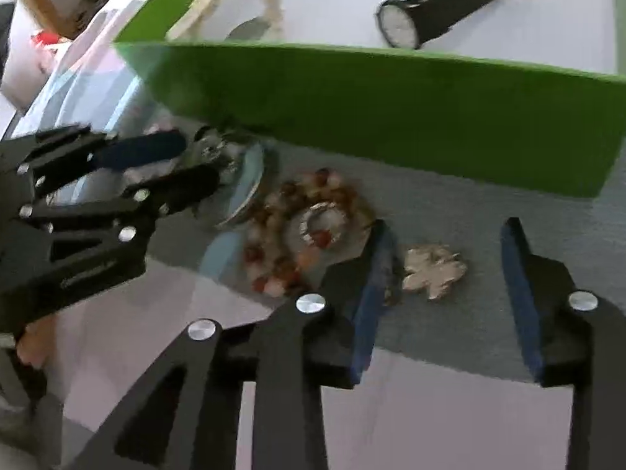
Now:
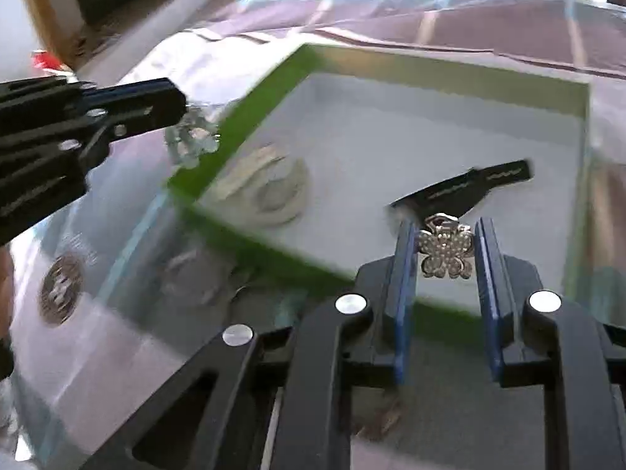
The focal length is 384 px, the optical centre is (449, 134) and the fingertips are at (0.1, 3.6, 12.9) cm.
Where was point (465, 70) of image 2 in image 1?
out of view
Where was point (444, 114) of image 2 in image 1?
out of view
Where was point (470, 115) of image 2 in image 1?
out of view
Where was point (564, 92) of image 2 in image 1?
out of view
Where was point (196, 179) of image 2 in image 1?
[153, 29]
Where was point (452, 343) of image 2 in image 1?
[471, 176]
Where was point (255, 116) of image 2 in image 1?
out of view
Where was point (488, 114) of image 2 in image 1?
out of view
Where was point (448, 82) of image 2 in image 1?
out of view
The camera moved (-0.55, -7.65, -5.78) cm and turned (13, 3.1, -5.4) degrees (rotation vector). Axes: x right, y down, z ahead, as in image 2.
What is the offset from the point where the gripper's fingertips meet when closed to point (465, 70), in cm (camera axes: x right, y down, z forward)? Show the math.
Same point in image 1: out of view, so can't triangulate
Estimated depth ~ 32.1 cm
Right of the camera = (x - centre x) * depth / focal length = (465 - 449) * 32.1 / 384 = 1.3 cm
Down from the camera = (y - centre y) * depth / focal length = (70 - 134) * 32.1 / 384 = -5.4 cm
Offset = (right, down, depth) - fingertips = (1.3, -5.4, 32.1) - (0.1, 3.6, 12.9) = (1.2, -9.0, 19.2) cm
If I closed now, would that point be between the fingertips? no
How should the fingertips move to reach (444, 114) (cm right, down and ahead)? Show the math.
Same point in image 1: out of view, so can't triangulate
Estimated depth ~ 35.7 cm
Right of the camera = (x - centre x) * depth / focal length = (444 - 449) * 35.7 / 384 = -0.5 cm
Down from the camera = (y - centre y) * depth / focal length = (114 - 134) * 35.7 / 384 = -1.9 cm
Offset = (right, down, depth) - fingertips = (-0.5, -1.9, 35.7) - (0.1, 3.6, 12.9) = (-0.6, -5.5, 22.8) cm
If I closed now, would that point be between the fingertips? no
